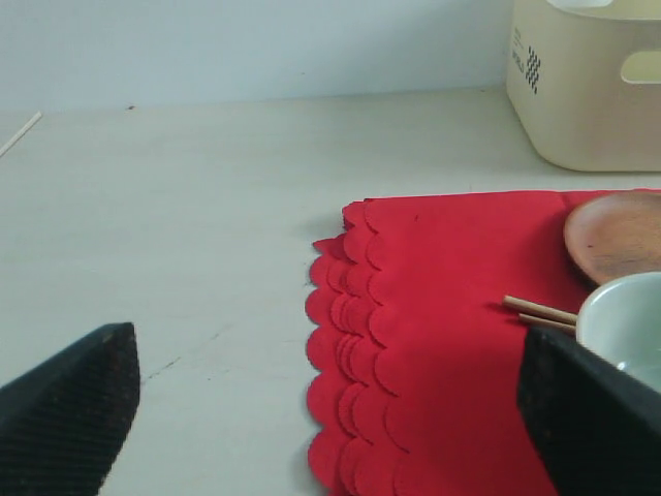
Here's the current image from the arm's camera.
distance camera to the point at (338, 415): 0.262 m.
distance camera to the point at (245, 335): 0.313 m.
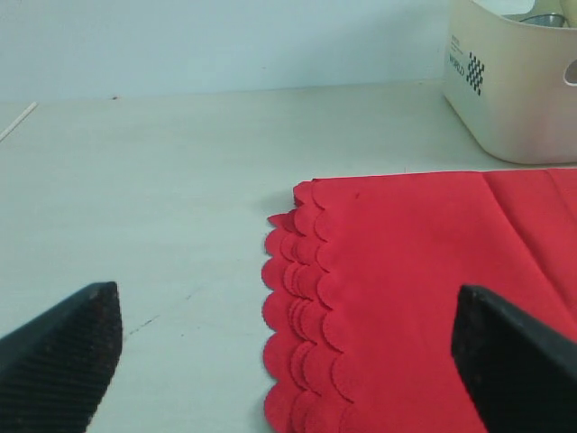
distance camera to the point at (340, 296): 0.334 m.
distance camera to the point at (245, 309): 0.332 m.
